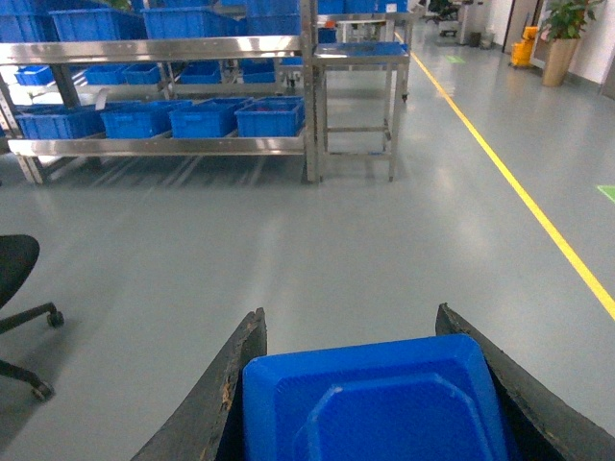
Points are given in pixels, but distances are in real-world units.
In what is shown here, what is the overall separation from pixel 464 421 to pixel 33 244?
1.611 metres

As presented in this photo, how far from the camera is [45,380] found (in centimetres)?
133.7

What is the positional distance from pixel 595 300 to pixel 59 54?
2.889 m

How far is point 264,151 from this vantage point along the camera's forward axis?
7.660 ft

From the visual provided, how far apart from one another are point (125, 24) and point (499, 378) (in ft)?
8.519

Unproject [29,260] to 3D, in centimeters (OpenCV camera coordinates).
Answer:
(-94.1, 6.7, 126.4)

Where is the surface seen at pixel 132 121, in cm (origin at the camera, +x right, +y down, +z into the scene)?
(-112.7, -72.6, 235.7)

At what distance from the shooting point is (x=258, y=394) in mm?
67

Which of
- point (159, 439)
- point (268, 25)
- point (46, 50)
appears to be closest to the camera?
point (159, 439)

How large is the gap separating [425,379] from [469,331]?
2.5cm

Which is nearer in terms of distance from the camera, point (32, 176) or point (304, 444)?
point (304, 444)

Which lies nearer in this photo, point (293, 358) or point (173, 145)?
point (293, 358)

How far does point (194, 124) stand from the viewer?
91.69 inches

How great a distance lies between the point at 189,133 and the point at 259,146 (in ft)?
1.439

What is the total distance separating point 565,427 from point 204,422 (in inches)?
2.24

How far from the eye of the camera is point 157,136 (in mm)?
2384

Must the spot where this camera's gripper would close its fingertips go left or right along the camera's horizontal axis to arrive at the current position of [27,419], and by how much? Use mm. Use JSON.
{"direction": "left", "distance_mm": 921}

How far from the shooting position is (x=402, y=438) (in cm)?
6.0

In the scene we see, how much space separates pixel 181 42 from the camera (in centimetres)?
203.4

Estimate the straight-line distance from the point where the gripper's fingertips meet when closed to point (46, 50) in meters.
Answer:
2.702

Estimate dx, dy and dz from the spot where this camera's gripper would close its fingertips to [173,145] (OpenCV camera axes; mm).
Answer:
(-882, -601, 2258)

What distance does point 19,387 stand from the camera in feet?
4.327

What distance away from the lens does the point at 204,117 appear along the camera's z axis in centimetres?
231.1

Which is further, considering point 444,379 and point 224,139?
point 224,139

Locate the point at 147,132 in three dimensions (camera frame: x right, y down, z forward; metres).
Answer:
(-1.041, -0.667, 2.377)

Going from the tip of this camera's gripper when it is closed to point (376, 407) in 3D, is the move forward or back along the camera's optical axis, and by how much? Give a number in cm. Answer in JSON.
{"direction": "back", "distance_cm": 3.9}

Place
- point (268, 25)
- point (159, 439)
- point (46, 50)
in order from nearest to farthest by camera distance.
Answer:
1. point (159, 439)
2. point (46, 50)
3. point (268, 25)
